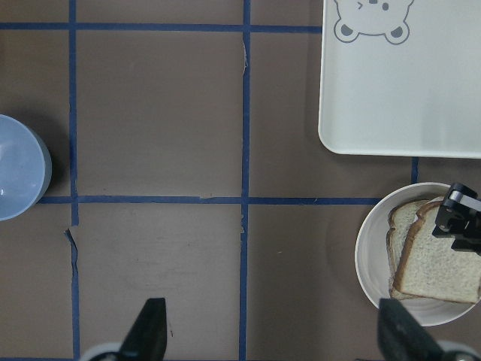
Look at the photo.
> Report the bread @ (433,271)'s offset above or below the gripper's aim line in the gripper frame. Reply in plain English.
The up/down offset of the bread @ (433,271) from the tool axis, in the tool frame, is 9.7 centimetres down.
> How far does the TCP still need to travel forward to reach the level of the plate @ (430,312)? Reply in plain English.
I'd say 31.8 centimetres.
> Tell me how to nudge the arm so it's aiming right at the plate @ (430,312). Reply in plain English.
25.1 centimetres right and 16.4 centimetres down should do it.
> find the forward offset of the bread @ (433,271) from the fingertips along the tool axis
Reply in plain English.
Still 30.0 centimetres.
